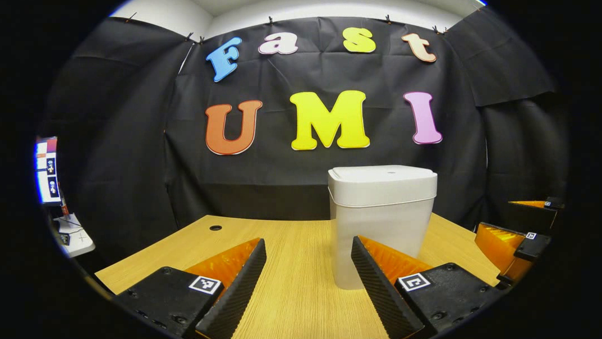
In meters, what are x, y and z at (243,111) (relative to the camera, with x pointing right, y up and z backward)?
(-0.269, 0.302, -0.758)

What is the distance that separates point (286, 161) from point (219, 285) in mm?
689

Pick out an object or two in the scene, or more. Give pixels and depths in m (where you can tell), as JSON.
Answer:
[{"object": "small white stand", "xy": [74, 238]}, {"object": "white garbage bin", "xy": [380, 221], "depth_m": 0.246}, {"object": "wooden desk", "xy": [295, 291], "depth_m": 0.297}]

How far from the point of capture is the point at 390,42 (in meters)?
0.655

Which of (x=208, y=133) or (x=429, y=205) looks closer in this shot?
(x=429, y=205)

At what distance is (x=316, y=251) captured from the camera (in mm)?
464

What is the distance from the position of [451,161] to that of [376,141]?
406 mm

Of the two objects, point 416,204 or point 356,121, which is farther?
point 356,121

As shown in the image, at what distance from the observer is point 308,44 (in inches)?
29.30

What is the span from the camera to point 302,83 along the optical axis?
2.467 ft

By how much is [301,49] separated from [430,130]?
0.797m

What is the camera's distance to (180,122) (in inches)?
29.08

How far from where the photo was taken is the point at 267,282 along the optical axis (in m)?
0.326

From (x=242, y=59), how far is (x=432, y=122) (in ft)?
3.377

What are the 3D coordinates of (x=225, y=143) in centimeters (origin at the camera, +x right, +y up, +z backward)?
(-34.2, 13.0, -75.6)

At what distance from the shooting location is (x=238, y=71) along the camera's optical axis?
2.472 ft

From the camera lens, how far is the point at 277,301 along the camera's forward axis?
0.862ft

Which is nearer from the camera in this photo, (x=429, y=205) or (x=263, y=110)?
(x=429, y=205)
